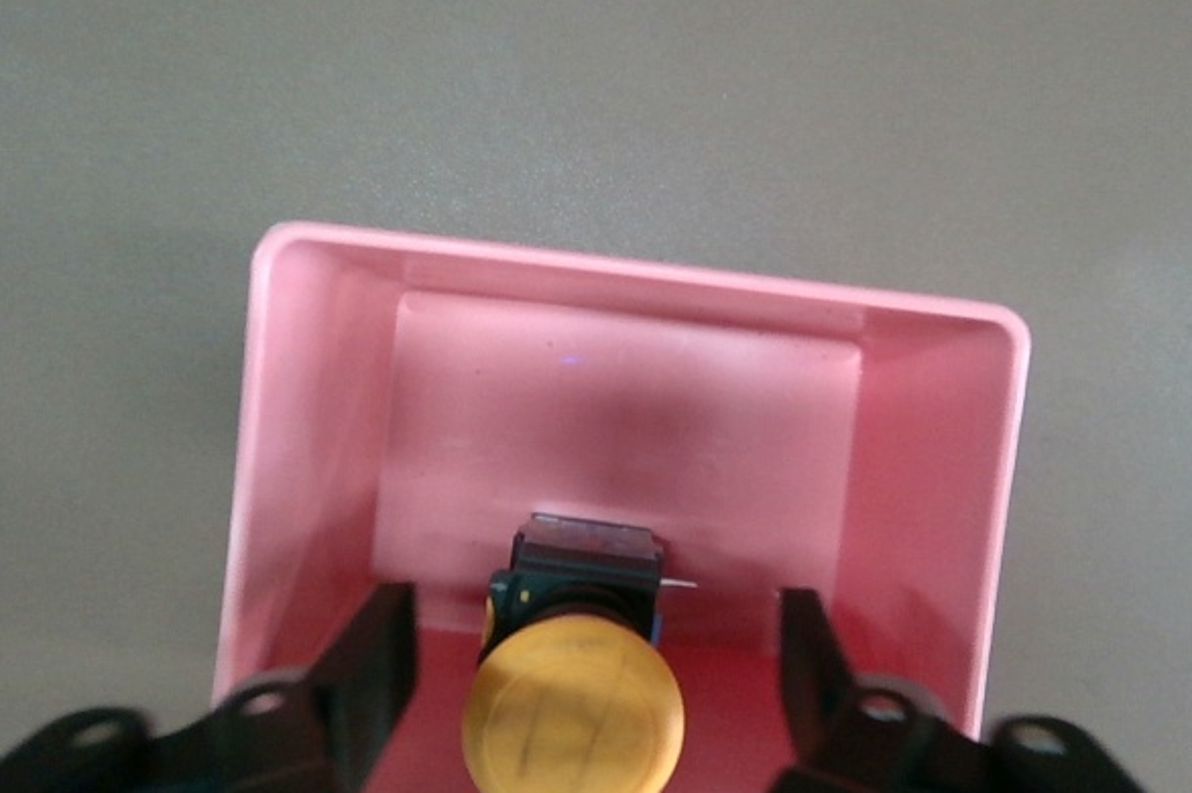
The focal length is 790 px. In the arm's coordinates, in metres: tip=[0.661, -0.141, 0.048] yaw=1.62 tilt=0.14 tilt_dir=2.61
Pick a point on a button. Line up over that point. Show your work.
Button: at (574, 724)
Going straight down, the gripper lands at: (604, 621)
Offset right in the image ≈ -0.005 m
Offset up in the image ≈ -0.007 m
Image right, in the arm's axes = (cos(yaw), sin(yaw)) = (cos(1.62), sin(1.62)) = (-0.049, 0.999)
Image up, in the arm's axes = (-sin(yaw), cos(yaw)) = (-0.999, -0.049)
Move = offset right * image right + offset up * image up = -0.005 * (-0.049, 0.999) + (-0.007) * (-0.999, -0.049) = (0.007, -0.005) m
Goal = tip + move = (0.661, -0.141) + (0.007, -0.005) = (0.668, -0.146) m
Distance to move = sqrt(0.007^2 + (-0.005)^2) = 0.009 m
Lined up already (within 0.02 m)? 0.009 < 0.02, so yes
